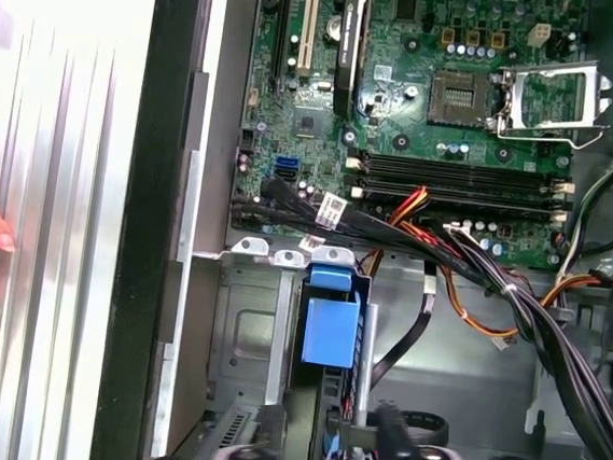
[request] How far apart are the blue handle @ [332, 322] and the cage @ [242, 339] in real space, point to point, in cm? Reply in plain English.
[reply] A string stretched from the blue handle @ [332, 322] to the cage @ [242, 339] would measure 16.9 centimeters.
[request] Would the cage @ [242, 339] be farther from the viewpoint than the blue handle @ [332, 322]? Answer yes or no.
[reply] yes
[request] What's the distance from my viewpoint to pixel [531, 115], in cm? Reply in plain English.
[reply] Pixel [531, 115] is at a depth of 31.7 centimeters.
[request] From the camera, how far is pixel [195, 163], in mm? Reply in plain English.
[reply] In camera coordinates, pixel [195, 163] has a depth of 170 millimeters.
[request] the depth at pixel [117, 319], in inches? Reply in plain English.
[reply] The distance between the lens and pixel [117, 319] is 6.3 inches.
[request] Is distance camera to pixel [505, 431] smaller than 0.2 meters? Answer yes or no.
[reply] no
